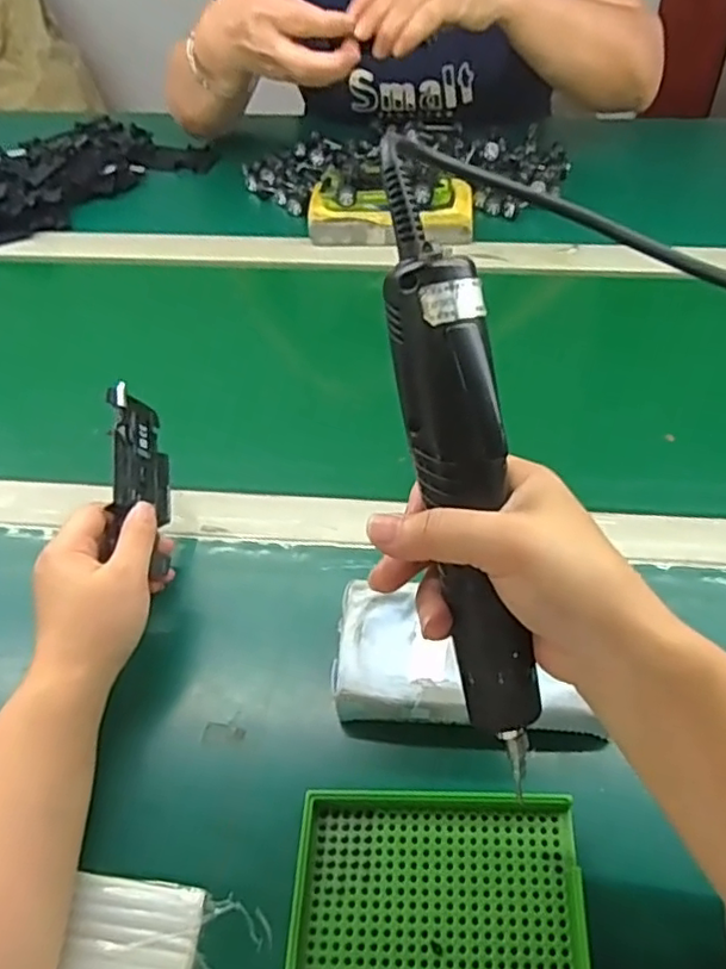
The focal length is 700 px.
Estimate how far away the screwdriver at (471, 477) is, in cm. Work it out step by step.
Edge pixels: (416, 141), (517, 788)
Actual span across the line of sight ~ 26.6 cm
Span in pixels = sqrt((517 - 416)**2 + (788 - 141)**2) = 655 px
Distance from the camera = focal length * actual span / span in pixels = 700 * 26.6 / 655 = 28.4 cm
